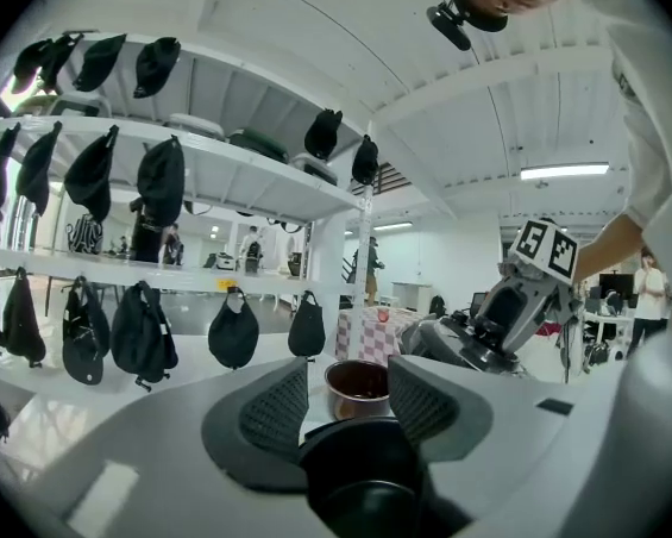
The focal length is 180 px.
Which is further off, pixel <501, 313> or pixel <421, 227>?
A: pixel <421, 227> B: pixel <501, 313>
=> A
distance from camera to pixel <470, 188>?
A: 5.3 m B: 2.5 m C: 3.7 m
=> B
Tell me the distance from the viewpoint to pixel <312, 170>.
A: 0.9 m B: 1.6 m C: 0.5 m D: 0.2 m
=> A
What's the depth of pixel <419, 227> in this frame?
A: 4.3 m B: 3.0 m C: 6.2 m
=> A
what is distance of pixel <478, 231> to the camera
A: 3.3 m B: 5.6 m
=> A
